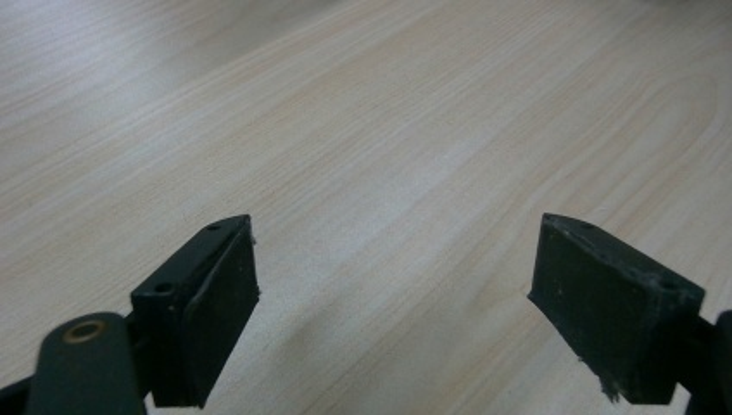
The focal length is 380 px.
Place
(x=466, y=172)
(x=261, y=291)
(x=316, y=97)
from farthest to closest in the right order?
(x=316, y=97) > (x=466, y=172) > (x=261, y=291)

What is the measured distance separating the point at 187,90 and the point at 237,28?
0.050 metres

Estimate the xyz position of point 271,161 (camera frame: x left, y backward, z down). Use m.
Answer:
(0.039, -0.157, -0.019)

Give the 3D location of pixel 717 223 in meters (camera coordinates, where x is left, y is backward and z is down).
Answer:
(-0.133, -0.141, 0.006)

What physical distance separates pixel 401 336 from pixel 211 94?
139 millimetres

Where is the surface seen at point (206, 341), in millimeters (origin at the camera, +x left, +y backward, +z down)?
(31, -72, 26)

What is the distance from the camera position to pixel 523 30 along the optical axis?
20.1cm

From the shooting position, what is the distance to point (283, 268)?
0.132 meters

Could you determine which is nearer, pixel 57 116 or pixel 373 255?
pixel 373 255

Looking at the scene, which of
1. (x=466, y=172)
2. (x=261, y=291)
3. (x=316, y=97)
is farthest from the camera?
(x=316, y=97)

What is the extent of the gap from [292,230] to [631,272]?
0.346 ft

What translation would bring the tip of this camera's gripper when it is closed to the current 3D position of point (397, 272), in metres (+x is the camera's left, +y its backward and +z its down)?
(-0.002, -0.018, 0.015)

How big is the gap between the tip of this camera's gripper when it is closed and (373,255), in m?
0.025

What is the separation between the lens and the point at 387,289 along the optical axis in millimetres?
129

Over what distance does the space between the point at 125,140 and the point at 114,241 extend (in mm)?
50

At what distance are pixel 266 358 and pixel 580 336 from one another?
0.088 m

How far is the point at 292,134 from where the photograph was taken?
0.538ft

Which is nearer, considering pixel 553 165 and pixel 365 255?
pixel 365 255

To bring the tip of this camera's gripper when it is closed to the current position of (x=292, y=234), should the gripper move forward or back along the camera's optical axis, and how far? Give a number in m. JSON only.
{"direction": "forward", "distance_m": 0.026}

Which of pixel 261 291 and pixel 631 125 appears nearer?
pixel 261 291

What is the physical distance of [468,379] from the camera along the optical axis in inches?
4.49

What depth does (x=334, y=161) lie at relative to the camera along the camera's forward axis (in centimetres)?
15.6

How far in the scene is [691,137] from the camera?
16.3 centimetres

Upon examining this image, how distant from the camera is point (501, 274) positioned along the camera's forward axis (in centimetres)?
13.1

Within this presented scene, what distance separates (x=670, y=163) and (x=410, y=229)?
116mm

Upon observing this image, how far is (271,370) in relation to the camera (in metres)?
0.116

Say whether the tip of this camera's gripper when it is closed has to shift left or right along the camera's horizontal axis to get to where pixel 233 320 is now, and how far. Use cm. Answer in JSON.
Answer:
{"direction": "left", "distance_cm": 4.0}
